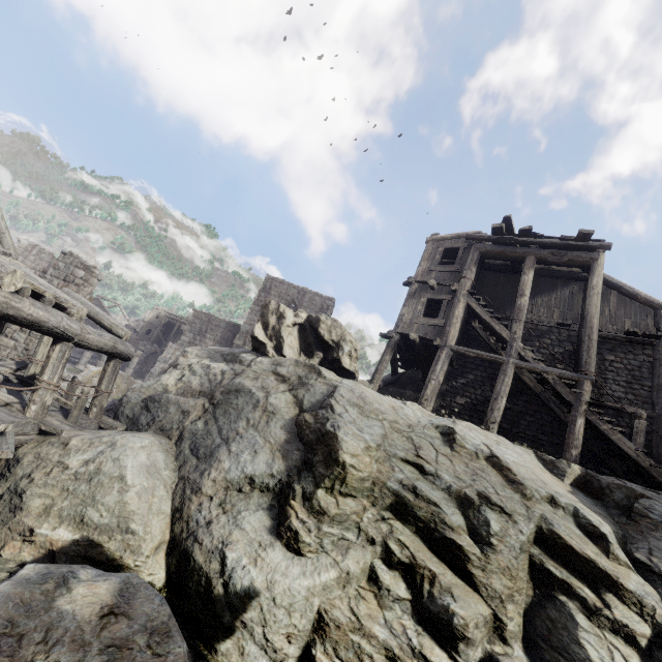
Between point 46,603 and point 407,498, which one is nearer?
point 46,603

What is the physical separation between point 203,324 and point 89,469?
71.5 ft

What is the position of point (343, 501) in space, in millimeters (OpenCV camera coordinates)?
(255, 3351, 6520)

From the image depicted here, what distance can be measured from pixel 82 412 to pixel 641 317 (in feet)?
65.3

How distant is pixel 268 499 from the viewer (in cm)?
695

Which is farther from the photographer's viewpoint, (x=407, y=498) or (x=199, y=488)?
(x=199, y=488)

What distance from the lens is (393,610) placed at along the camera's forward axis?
5.72 metres

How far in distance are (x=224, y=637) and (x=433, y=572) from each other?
3.62 meters

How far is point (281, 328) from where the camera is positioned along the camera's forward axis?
11.3m

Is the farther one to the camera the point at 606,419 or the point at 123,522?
the point at 606,419

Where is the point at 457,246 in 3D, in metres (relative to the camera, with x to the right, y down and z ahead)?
(5.90, -3.93, 15.41)

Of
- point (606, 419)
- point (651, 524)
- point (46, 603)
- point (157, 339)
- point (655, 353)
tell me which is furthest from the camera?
point (157, 339)

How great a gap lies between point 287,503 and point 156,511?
2734 mm

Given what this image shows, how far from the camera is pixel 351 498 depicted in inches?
260

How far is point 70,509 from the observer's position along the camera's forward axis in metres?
6.17

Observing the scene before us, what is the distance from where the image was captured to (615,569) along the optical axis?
607 cm

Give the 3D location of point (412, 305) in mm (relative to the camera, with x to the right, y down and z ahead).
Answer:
(3691, -1152, 15047)

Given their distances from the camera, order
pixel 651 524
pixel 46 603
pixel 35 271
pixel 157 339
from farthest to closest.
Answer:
1. pixel 157 339
2. pixel 35 271
3. pixel 651 524
4. pixel 46 603

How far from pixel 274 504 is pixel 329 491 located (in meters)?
1.25

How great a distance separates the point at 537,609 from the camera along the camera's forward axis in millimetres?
6113

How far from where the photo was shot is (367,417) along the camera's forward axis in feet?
25.9

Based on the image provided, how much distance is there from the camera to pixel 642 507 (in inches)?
303

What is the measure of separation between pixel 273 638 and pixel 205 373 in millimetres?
7775
